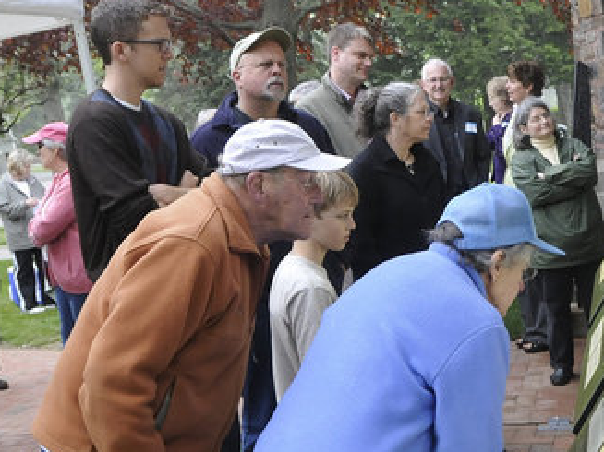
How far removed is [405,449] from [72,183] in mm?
1988

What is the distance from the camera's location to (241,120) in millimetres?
4417

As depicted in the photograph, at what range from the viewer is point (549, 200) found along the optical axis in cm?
639

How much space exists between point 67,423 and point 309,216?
2.49ft

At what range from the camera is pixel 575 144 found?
21.6 ft

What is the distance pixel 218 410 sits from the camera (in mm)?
2506

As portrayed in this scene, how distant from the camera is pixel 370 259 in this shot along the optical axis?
4708 mm

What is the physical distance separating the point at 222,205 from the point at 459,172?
149 inches

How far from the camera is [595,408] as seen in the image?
215 cm

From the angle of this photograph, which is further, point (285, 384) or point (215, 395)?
point (285, 384)

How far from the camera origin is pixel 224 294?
238cm

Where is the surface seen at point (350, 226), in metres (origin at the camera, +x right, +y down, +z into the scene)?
(0.15, 0.00, 3.07)

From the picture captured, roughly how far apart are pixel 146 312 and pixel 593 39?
9124 mm

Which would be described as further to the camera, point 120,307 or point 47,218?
point 47,218

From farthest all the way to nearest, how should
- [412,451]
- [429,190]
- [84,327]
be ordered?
1. [429,190]
2. [84,327]
3. [412,451]

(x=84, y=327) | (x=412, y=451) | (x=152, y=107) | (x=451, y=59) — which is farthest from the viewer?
(x=451, y=59)

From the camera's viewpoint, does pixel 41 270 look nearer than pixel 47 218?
No

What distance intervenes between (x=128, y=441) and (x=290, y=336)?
1.06 metres

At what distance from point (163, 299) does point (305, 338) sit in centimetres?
106

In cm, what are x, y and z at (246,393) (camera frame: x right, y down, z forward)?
(-22, 69, 419)

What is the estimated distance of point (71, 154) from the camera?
3.64 m

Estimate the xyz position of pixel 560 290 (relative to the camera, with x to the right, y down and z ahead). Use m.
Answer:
(1.64, 0.41, 6.34)

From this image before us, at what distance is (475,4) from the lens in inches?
979
